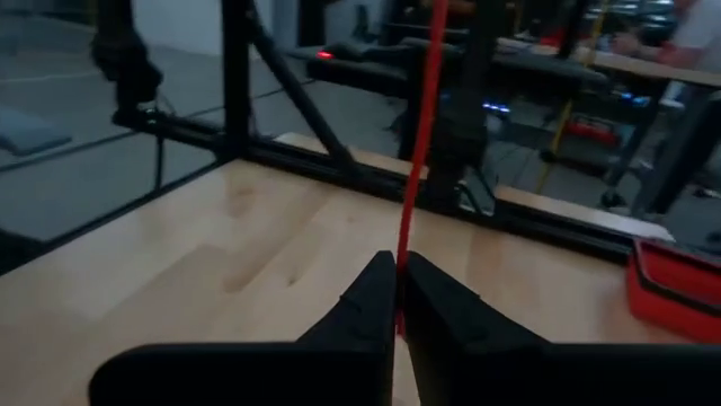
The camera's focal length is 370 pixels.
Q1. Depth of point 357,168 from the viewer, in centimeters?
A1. Approximately 58.8 cm.

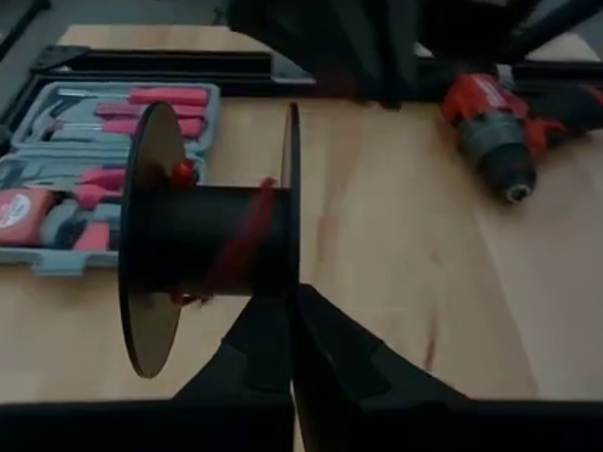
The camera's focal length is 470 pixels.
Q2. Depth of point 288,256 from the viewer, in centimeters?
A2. Approximately 11.0 cm.

